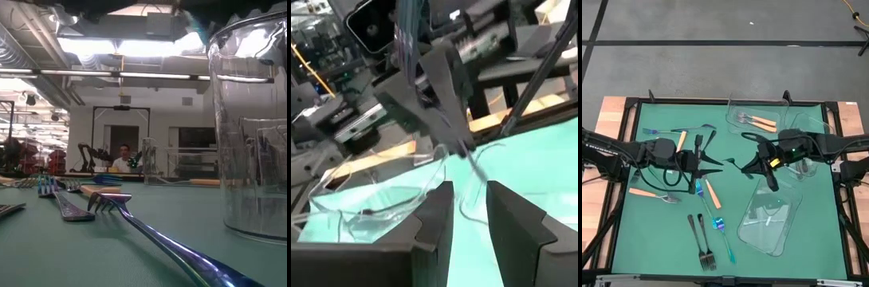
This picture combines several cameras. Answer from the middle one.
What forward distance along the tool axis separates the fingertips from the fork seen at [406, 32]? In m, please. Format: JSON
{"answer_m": 0.106}

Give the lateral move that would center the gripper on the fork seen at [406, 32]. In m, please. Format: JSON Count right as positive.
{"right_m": -0.038}

